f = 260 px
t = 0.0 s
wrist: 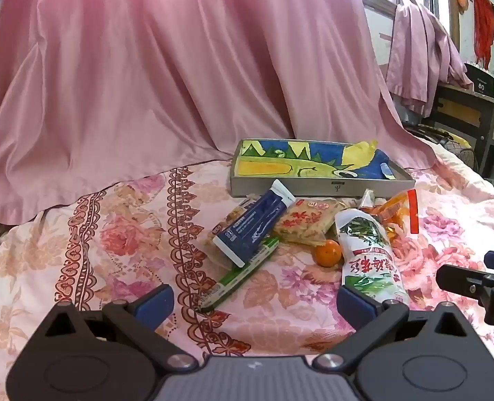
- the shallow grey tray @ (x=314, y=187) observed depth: 42.4 cm
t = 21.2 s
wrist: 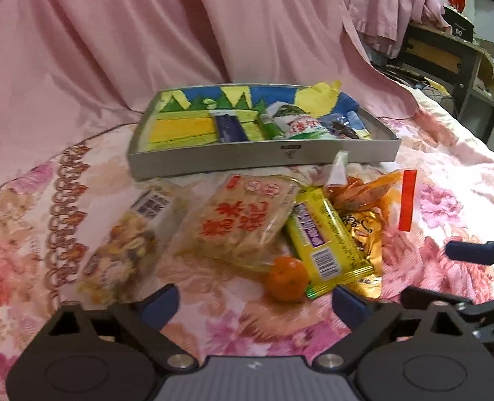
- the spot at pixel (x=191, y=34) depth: 41.9 cm
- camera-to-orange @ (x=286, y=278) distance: 17.4 cm
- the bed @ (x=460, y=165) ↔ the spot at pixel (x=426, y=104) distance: 15.0 cm
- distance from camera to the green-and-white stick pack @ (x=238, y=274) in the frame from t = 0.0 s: 27.5 cm
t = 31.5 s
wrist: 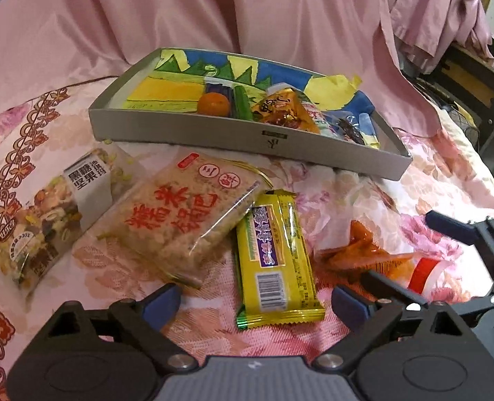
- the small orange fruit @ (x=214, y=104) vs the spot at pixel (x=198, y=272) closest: the spot at pixel (x=198, y=272)
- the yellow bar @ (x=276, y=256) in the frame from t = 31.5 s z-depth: 16.6 cm
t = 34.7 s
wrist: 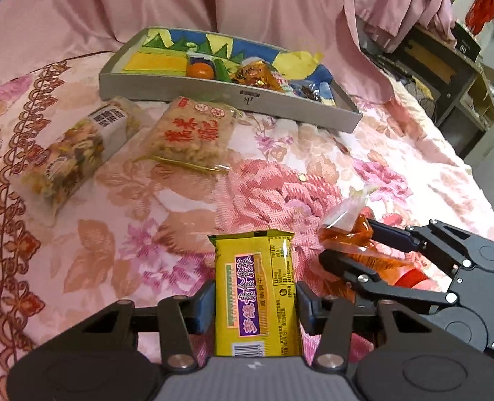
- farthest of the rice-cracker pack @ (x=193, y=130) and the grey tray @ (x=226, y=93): the grey tray
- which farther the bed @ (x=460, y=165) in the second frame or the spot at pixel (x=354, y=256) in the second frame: the bed @ (x=460, y=165) in the second frame
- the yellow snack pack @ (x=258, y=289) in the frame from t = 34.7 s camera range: 13.6 cm
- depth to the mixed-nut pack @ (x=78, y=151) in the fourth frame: 17.1 cm
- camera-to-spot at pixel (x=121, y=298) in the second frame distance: 15.8 cm
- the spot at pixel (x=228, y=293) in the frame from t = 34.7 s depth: 13.6 cm
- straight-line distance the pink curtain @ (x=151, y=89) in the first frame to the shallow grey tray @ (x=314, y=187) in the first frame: 46.9 cm
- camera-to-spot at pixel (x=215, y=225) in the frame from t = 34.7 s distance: 20.2 cm
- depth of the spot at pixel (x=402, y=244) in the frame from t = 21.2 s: 22.0 cm
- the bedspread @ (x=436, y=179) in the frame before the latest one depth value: 31.9 cm
